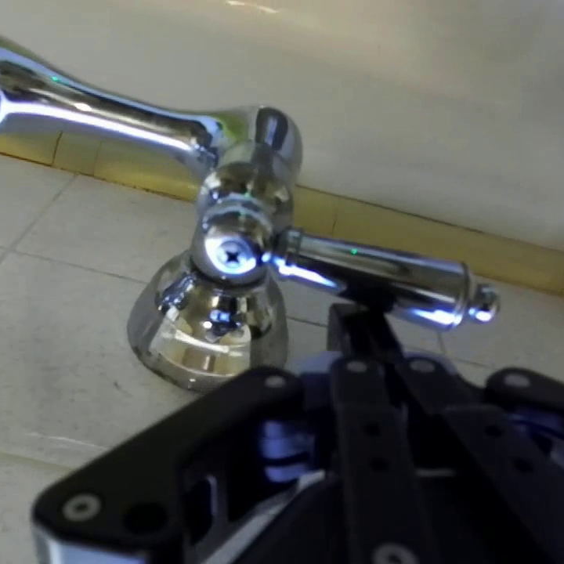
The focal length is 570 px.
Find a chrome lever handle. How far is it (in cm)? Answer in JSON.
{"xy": [423, 288], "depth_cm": 14.6}
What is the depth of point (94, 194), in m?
0.339
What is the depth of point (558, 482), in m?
0.084
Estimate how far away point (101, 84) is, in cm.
36.9
